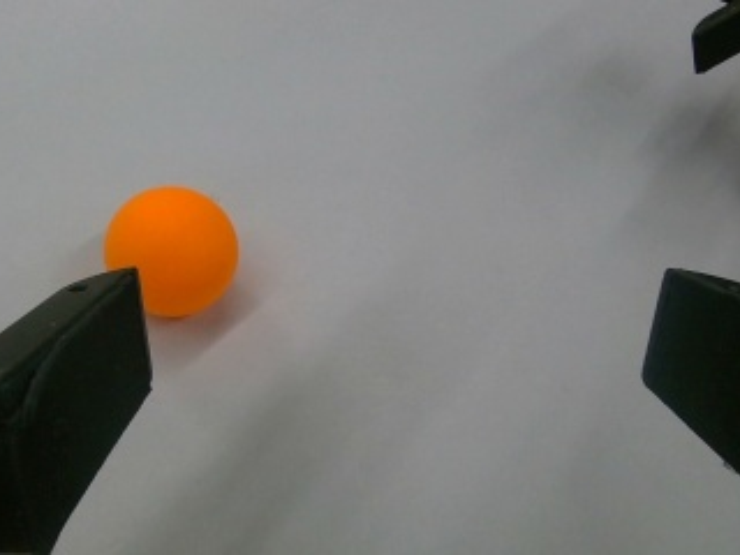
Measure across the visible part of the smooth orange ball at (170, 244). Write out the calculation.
Physical size ≈ 3.9 cm
Endpoints: (130, 200), (218, 298)
Size in the image = sqrt((218 - 130)^2 + (298 - 200)^2) = 132 px
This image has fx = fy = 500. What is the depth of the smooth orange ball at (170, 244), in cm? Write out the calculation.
Distance from the camera = focal length * physical size / size in the image = 500 * 3.9 / 132 = 14.8 cm
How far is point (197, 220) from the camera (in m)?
0.148
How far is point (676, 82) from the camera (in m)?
0.304
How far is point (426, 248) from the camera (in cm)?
20.1
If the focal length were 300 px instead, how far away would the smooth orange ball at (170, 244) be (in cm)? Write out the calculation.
Distance from the camera = focal length * physical size / size in the image = 300 * 3.9 / 132 = 8.9 cm
